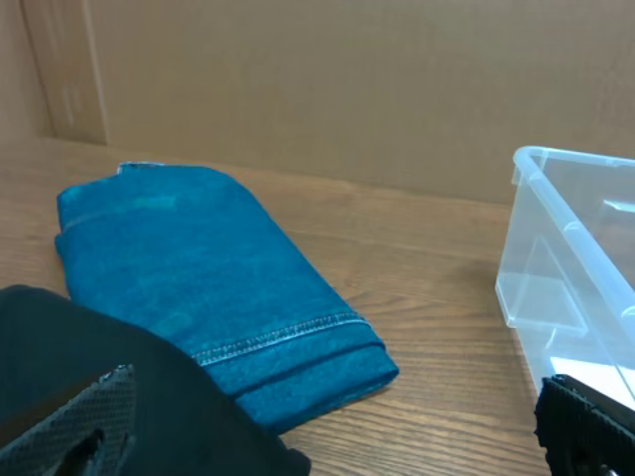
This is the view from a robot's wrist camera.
- From the wrist camera view, is the jeans at column 184, row 263 on the gripper's left side? Return a boolean.
= true
- Teleop here — fingers closer to the black garment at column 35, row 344 or the container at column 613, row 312?
= container
- How much more forward travel do the fingers need to be level with the jeans at column 184, row 263 (cm)?
= 21.1
